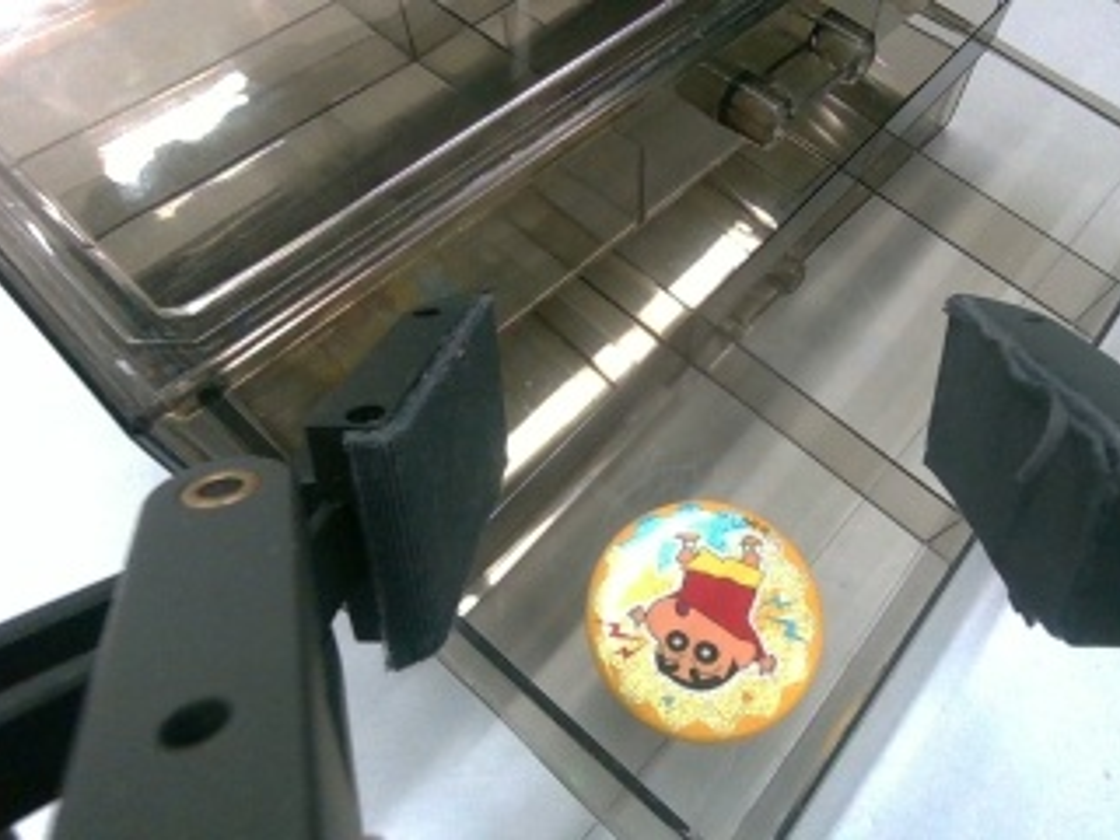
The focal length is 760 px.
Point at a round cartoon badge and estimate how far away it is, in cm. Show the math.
Pixel: (701, 603)
Opposite edges: (703, 502), (703, 740)
Apparent size = 740 - 502 = 238 px
Actual size ≈ 4.2 cm
Depth = focal length * actual size / apparent size = 760 * 4.2 / 238 = 13.4 cm
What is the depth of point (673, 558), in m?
0.141
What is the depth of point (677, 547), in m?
0.142
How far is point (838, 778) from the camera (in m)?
0.161
